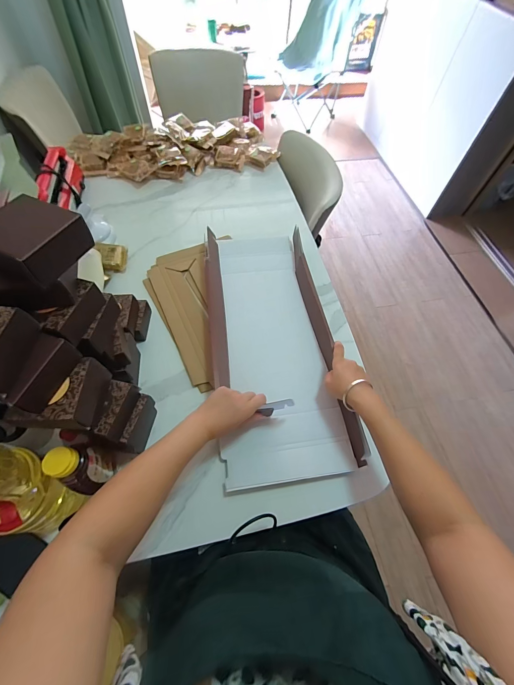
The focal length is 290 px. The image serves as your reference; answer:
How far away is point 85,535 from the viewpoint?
28.5 cm

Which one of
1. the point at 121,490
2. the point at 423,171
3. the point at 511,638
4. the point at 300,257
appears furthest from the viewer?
the point at 423,171

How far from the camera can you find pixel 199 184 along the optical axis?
977 millimetres

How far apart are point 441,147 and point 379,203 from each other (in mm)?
585

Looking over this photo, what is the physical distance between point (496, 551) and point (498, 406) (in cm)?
135.8

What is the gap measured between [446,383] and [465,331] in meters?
0.36

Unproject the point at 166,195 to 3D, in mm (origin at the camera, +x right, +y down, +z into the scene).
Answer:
(-293, -479, 941)

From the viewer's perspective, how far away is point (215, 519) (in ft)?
1.70

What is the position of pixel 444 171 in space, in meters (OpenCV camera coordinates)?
(1.364, -1.245, 2.097)

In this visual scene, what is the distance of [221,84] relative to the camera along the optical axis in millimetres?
1413

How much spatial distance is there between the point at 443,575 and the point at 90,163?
132.1cm

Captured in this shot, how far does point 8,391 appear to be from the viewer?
0.33m

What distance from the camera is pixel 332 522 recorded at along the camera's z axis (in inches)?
21.57

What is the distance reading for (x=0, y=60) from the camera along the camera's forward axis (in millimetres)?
1159

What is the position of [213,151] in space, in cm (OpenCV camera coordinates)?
(-15.5, -68.3, 103.2)

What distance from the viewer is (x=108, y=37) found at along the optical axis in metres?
1.36

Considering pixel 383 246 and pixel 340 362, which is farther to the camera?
pixel 383 246

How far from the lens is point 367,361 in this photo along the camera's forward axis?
58.82 inches

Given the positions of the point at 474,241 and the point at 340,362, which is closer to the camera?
the point at 340,362

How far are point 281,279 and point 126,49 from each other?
63.98 inches

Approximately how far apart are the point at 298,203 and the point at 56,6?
54.73 inches

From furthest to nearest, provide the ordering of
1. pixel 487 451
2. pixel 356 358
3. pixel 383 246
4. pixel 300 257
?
1. pixel 383 246
2. pixel 487 451
3. pixel 300 257
4. pixel 356 358

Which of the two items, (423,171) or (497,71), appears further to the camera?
(423,171)
